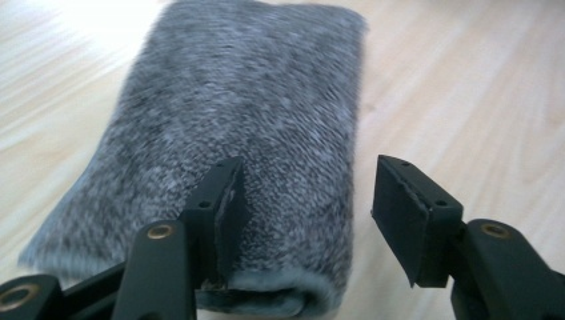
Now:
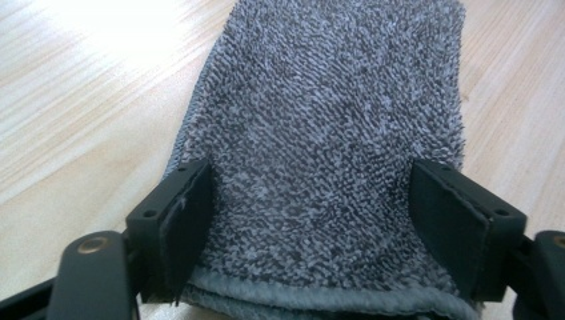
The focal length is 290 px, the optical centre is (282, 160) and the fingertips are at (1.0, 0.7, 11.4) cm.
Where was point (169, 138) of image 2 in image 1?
[97, 133]
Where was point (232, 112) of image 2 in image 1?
[152, 114]
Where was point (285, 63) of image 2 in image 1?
[201, 71]
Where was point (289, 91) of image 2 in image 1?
[202, 96]
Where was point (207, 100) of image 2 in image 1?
[129, 102]
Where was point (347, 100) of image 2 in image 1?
[248, 102]
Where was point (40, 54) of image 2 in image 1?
out of view
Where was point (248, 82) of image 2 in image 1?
[168, 87]
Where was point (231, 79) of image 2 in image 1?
[152, 84]
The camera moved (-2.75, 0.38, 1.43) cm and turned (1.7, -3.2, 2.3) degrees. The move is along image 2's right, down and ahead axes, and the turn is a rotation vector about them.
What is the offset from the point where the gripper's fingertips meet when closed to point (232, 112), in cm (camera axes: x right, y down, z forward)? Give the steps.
Match in image 1: (152, 114)
Lens distortion: small
Corrected for the turn = (152, 114) rotated by (-1.7, 3.2, -2.3) degrees = (170, 129)
Disparity in x = 170 − 232 = -62 px
Pixels from centre = 170 − 282 = -112 px
Depth = (focal length × move right − pixels from centre × move ahead) / disparity = (290 × (-2.75) − (-112) × 1.43) / (-62) = (-797.5 − (-160.16)) / (-62) = -637.34 / (-62) = 10.3 cm
Right of the camera = (x − centre x) × depth / focal length = (232 − 282) × 10.3 / 290 = -1.8 cm
Down from the camera = (y − centre y) × depth / focal length = (112 − 160) × 10.3 / 290 = -1.7 cm
Offset = (right, down, depth) − fingertips = (-1.8, -1.7, 10.3) − (1.0, 0.7, 11.4) = (-2.8, -2.4, -1.1) cm
Is that point where the fingertips would close? no
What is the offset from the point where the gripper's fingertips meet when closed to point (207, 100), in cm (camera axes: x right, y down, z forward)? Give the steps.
Match in image 1: (129, 102)
Lens distortion: small
Corrected for the turn = (129, 102) rotated by (-1.7, 3.2, -2.3) degrees = (148, 118)
Disparity in x = 148 − 207 = -59 px
Pixels from centre = 148 − 282 = -134 px
Depth = (focal length × move right − pixels from centre × move ahead) / disparity = (290 × (-2.75) − (-134) × 1.43) / (-59) = (-797.5 − (-191.62)) / (-59) = -605.88 / (-59) = 10.3 cm
Right of the camera = (x − centre x) × depth / focal length = (207 − 282) × 10.3 / 290 = -2.7 cm
Down from the camera = (y − centre y) × depth / focal length = (100 − 160) × 10.3 / 290 = -2.1 cm
Offset = (right, down, depth) − fingertips = (-2.7, -2.1, 10.3) − (1.0, 0.7, 11.4) = (-3.7, -2.8, -1.1) cm
Is that point where the fingertips would close? no
